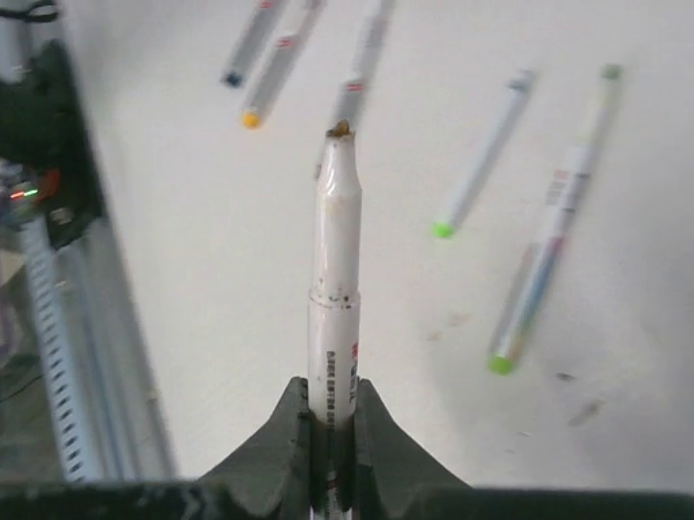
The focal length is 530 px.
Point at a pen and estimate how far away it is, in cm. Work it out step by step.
Location: (570, 181)
Opposite edges: (496, 373), (613, 65)
Span in pixels = sqrt((613 - 496)**2 + (373 - 65)**2) = 329 px
Physical span ~ 13.7 cm
Depth = focal length * physical span / span in pixels = 530 * 13.7 / 329 = 22.1 cm
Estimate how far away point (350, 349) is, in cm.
10.7
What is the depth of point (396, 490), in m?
0.073
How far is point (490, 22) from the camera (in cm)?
24.9
